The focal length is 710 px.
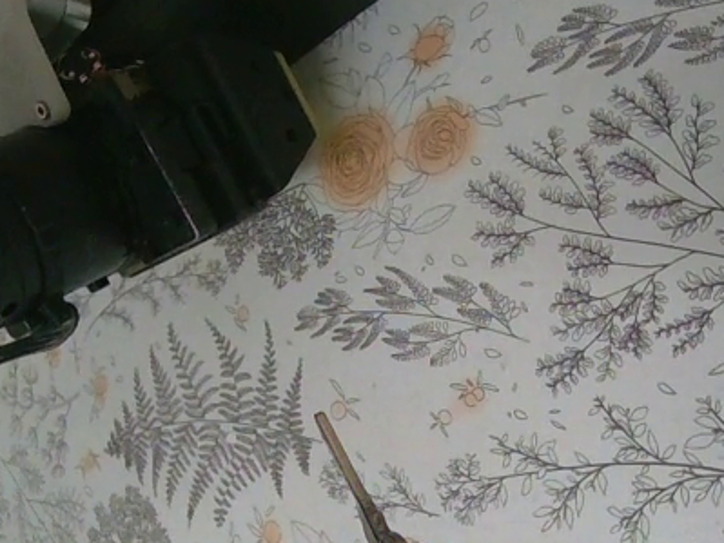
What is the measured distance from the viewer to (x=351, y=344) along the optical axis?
29.0 cm

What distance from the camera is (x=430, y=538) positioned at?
0.26m

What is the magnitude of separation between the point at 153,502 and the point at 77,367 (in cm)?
10.5

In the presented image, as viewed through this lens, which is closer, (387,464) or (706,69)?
(706,69)

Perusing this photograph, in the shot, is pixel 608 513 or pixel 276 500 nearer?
pixel 608 513

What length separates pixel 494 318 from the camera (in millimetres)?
250

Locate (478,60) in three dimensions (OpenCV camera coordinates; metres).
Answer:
(0.043, -0.078, 0.267)

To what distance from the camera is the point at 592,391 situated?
0.732 feet

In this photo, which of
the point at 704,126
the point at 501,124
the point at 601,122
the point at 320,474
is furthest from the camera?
the point at 320,474

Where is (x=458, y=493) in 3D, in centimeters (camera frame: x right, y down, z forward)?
(3.5, 8.0, 25.0)

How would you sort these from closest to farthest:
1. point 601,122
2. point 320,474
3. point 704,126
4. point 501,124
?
point 704,126, point 601,122, point 501,124, point 320,474

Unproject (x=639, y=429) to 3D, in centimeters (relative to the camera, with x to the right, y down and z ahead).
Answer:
(8.6, 4.9, 21.2)

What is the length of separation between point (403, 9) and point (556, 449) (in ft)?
0.60

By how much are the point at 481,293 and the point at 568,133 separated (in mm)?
62

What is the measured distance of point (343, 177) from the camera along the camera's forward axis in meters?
0.30

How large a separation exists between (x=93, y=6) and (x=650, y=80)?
0.20m

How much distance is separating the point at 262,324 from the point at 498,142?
136 mm

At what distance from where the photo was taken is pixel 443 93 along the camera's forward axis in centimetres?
27.5

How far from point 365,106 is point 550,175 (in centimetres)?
9.2

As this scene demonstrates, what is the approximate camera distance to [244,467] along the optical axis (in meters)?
0.32

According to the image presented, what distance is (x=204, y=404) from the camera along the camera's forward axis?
34.6 centimetres

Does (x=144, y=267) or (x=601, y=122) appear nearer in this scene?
(x=601, y=122)

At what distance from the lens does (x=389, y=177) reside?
0.29 metres
